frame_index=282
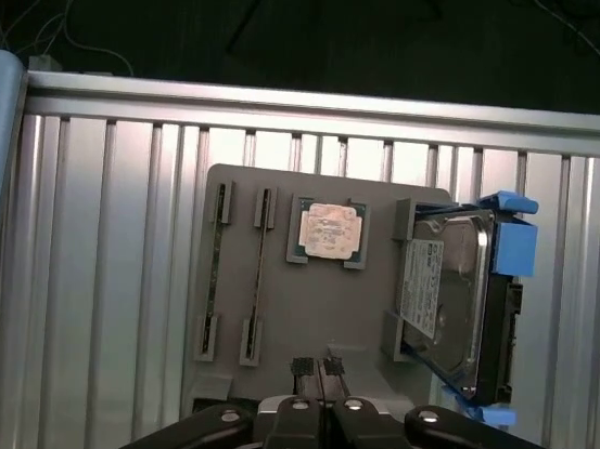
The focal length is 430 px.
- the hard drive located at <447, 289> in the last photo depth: 253mm
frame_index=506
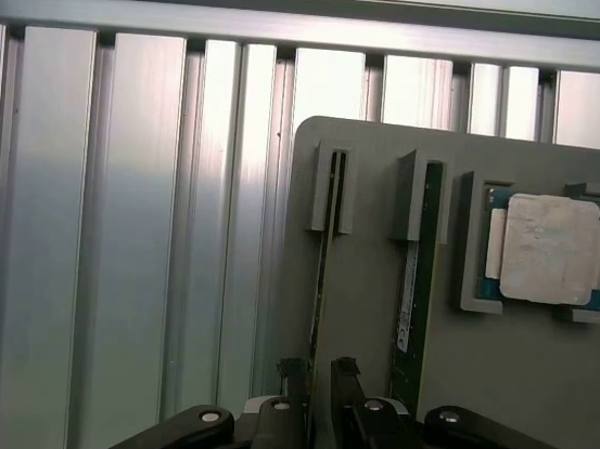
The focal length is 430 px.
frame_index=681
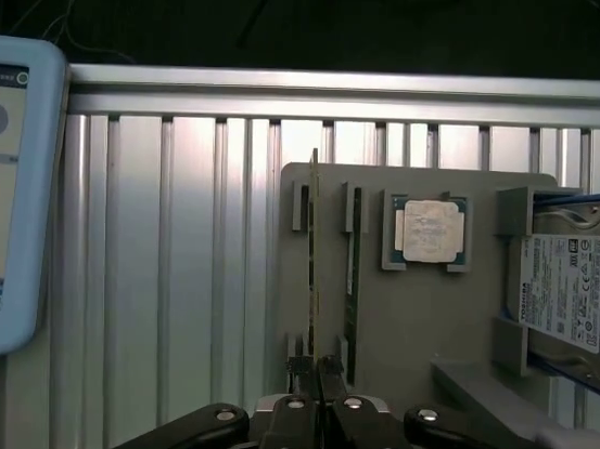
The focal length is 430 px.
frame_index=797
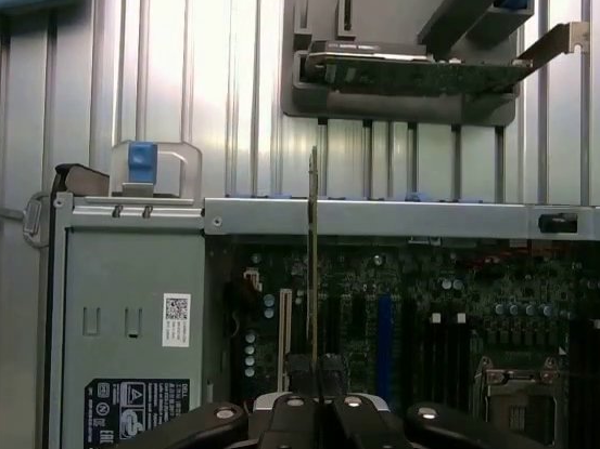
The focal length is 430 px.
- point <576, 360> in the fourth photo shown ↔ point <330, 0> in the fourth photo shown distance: 372mm
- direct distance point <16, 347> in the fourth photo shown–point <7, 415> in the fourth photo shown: 60mm
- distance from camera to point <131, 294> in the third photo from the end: 184mm
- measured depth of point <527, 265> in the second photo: 172mm
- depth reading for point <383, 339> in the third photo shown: 312mm
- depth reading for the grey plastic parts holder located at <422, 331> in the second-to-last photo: 314mm
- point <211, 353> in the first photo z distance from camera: 333mm
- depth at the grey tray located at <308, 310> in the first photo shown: 358mm
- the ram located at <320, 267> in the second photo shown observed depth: 167mm
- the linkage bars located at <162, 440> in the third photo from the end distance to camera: 86mm
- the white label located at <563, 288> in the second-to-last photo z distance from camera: 250mm
